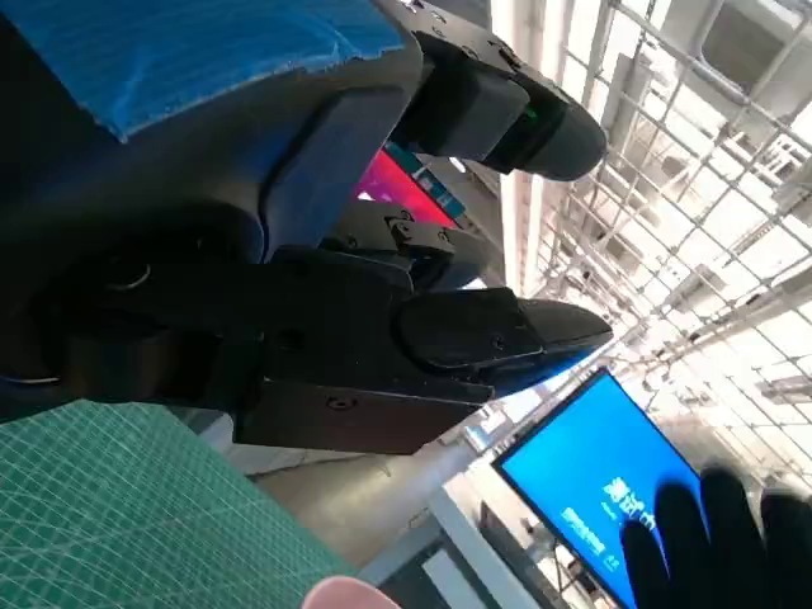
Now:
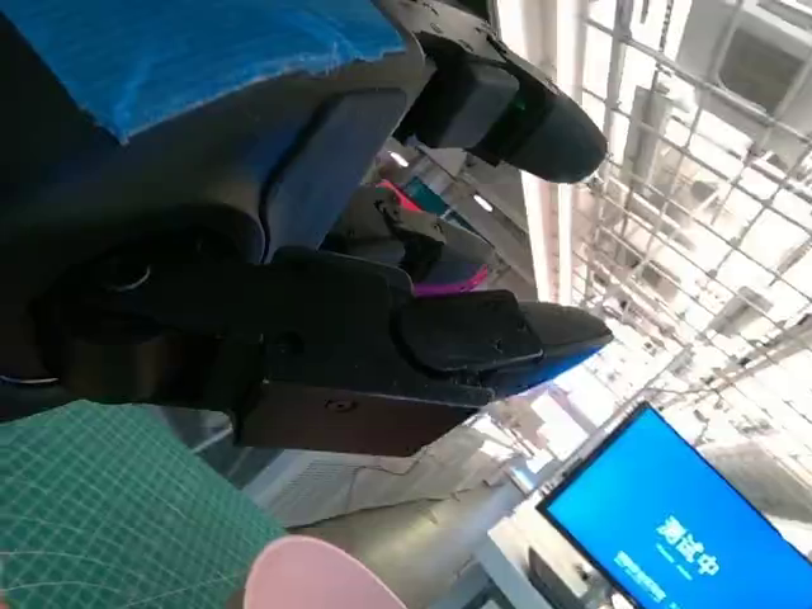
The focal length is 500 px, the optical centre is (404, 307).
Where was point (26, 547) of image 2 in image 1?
out of view
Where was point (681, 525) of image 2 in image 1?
[626, 485]
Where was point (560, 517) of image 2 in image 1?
[512, 474]
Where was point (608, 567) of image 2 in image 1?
[555, 522]
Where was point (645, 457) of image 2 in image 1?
[599, 420]
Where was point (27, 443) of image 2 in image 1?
out of view
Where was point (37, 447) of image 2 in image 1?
out of view
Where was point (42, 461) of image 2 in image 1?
out of view
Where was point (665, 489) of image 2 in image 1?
[615, 451]
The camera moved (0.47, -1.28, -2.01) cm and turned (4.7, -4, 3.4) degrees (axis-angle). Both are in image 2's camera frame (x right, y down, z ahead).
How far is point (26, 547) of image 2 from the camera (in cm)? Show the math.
Same point in image 1: out of view, so can't triangulate
Depth ≈ 25.4 cm
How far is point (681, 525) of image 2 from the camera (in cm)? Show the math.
Same point in image 1: (626, 485)
Lens distortion: small
Without the rotation = (626, 485) rotated by (-4.7, 4, -3.4) degrees = (690, 524)
Shift in x = 690 - 681 = 9 px, too small to triangulate
Depth ≈ 103.6 cm
